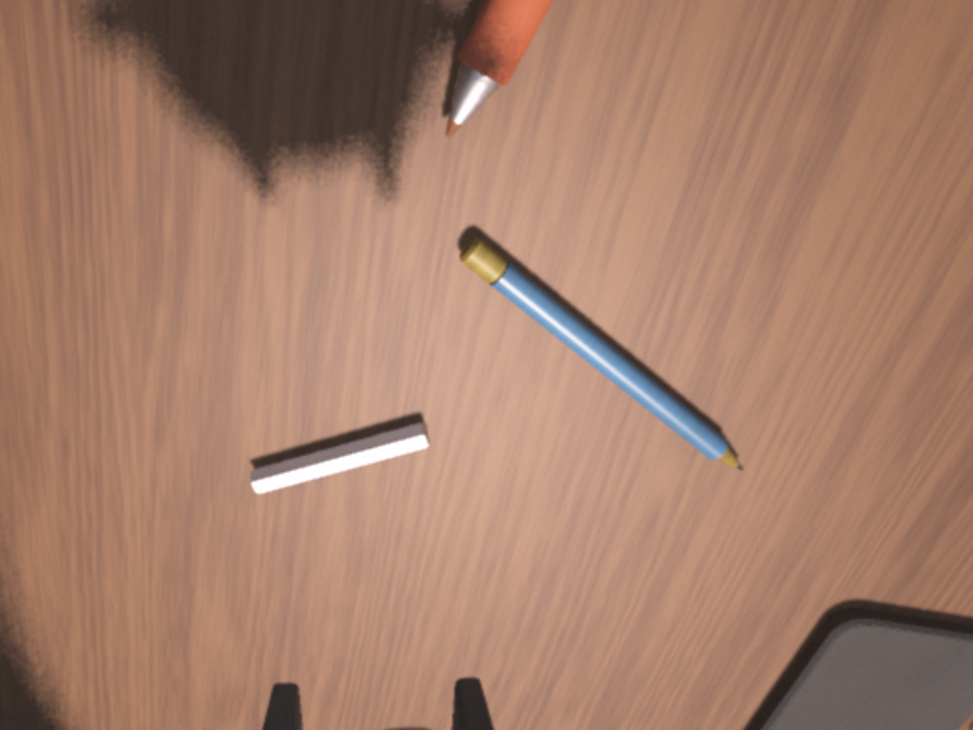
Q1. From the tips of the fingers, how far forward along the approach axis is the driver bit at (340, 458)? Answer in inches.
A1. 4.2 inches

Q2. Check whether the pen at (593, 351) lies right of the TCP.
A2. yes

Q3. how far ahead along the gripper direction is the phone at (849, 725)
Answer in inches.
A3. 3.8 inches

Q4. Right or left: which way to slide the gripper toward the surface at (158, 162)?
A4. left

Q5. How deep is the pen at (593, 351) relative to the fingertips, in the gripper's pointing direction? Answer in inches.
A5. 4.2 inches

